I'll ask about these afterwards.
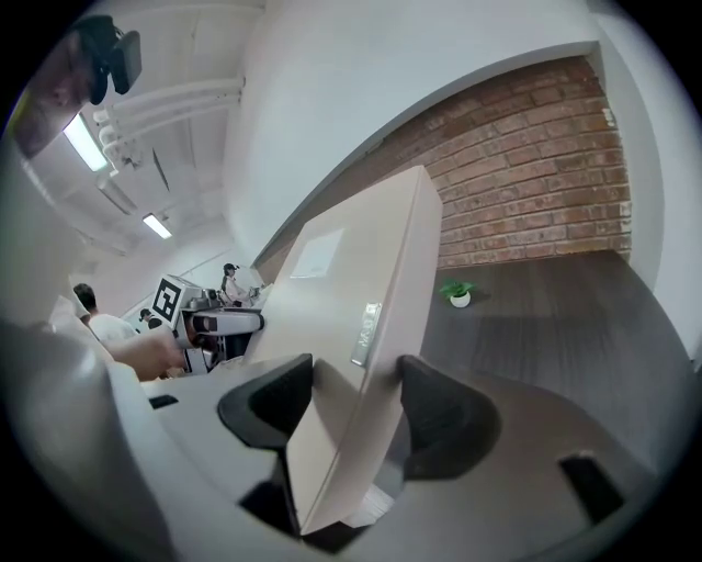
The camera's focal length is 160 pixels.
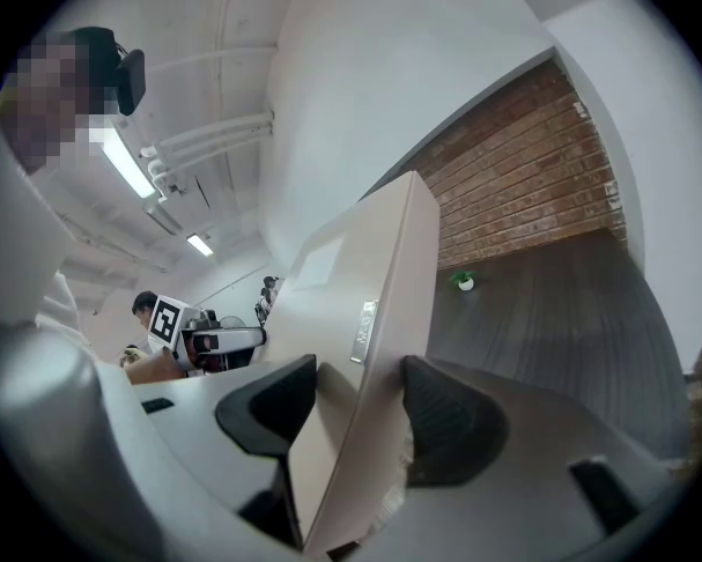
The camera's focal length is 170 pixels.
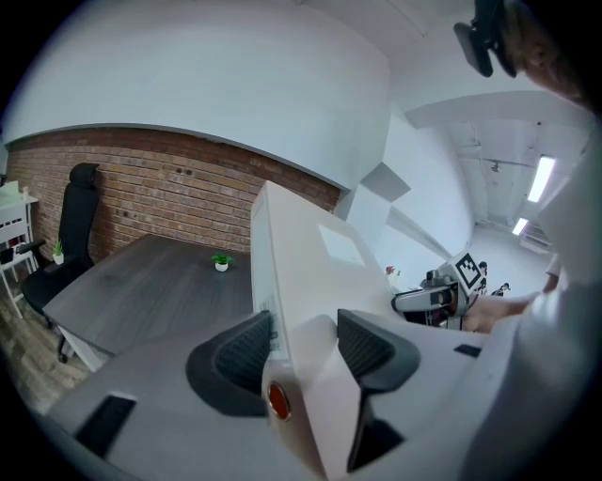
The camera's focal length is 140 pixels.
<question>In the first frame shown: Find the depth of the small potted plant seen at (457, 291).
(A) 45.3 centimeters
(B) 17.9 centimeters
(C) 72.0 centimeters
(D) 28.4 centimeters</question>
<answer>(A)</answer>
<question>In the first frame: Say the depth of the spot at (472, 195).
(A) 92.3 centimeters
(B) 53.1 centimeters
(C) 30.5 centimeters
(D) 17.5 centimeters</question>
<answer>(B)</answer>
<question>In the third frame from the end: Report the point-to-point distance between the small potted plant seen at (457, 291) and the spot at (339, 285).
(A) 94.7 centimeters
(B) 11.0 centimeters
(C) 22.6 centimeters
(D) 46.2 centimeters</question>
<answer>(D)</answer>
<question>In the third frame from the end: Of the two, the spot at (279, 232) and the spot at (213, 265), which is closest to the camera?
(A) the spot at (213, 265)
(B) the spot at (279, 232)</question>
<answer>(B)</answer>
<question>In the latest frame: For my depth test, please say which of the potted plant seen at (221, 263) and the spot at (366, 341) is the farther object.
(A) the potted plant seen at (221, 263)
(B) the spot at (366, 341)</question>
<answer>(A)</answer>
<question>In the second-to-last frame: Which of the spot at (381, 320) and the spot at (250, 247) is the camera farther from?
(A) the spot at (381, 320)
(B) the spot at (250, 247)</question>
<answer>(B)</answer>
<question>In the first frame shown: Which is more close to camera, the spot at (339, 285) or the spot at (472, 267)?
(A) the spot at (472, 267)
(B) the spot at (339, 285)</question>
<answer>(B)</answer>
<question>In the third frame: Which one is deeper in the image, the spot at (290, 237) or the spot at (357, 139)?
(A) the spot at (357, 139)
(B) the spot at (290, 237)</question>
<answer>(A)</answer>
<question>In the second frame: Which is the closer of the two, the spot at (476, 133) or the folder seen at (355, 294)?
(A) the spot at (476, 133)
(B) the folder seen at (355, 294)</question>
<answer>(B)</answer>
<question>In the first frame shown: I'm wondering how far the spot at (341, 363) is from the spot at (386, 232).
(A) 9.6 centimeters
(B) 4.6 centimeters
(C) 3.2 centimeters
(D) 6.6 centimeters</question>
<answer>(A)</answer>
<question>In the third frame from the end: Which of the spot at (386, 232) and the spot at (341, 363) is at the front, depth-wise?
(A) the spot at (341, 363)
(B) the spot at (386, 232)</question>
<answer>(A)</answer>
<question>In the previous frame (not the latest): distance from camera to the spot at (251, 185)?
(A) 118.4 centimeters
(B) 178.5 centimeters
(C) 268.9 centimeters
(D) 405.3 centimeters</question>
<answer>(C)</answer>
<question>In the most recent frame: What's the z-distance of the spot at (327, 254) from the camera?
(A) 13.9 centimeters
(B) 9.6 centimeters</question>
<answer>(A)</answer>
